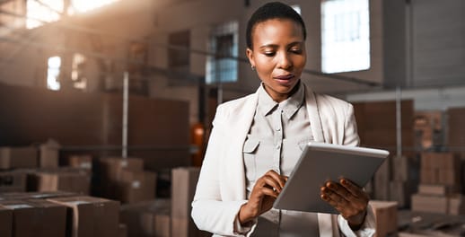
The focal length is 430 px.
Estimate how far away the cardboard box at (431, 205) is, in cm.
426.2
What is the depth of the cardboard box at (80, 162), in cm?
429.7
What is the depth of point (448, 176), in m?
4.617
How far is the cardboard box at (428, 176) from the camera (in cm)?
471.5
